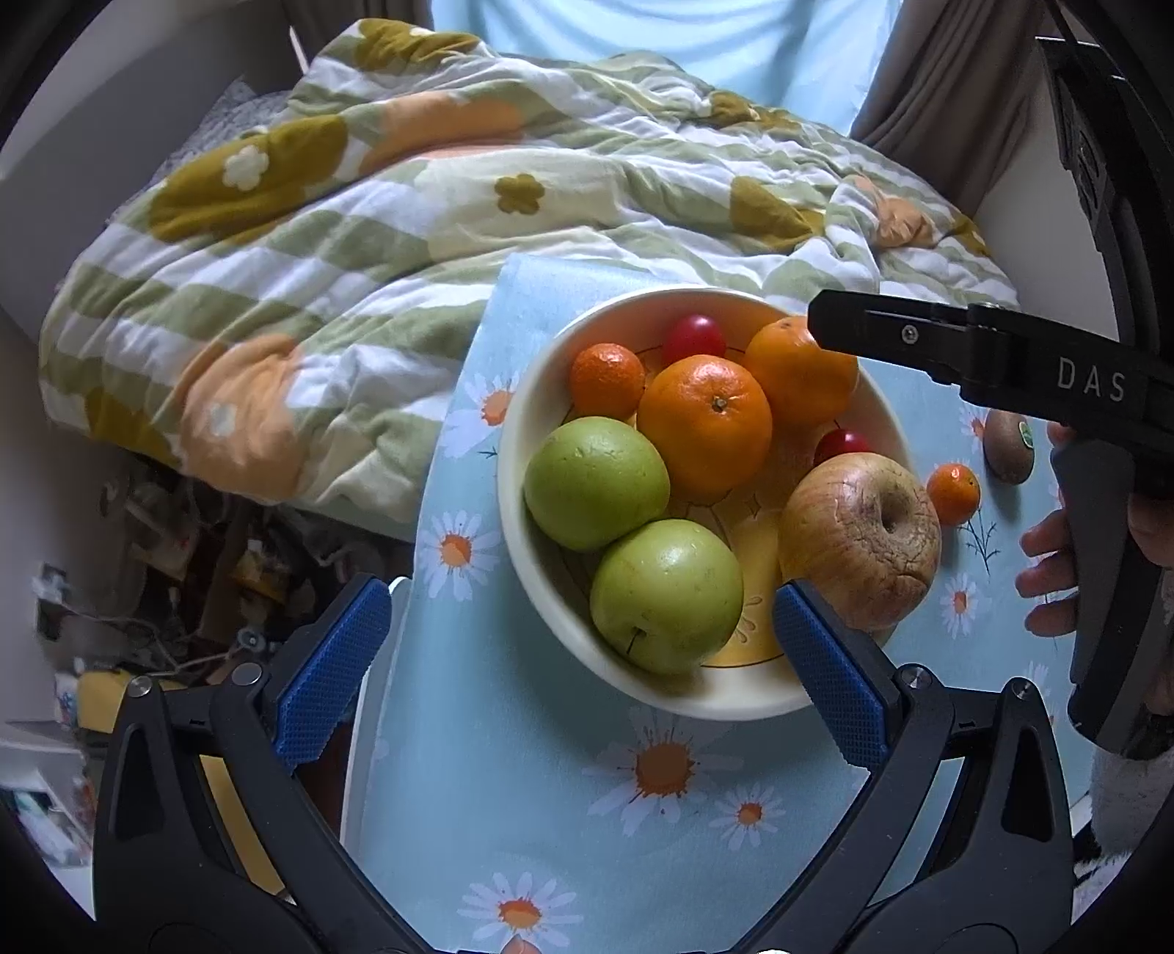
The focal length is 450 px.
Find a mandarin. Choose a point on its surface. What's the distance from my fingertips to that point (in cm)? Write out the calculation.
Where the fingertips would meet: at (583, 566), depth ≈ 13.1 cm
Mandarin: at (703, 412), depth ≈ 16.9 cm
Forward = object depth − fingertip depth = 16.9 − 13.1 = 3.8 cm
Right of the fingertips ≈ 4.6 cm
Down from the fingertips ≈ -4.9 cm
Distance = √(forward² + right² + down²) = √(3.8² + 4.6² + (-4.9)²) = 7.7 cm
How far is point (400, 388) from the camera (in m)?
0.40
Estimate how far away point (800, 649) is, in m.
0.09
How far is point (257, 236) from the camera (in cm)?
46.9
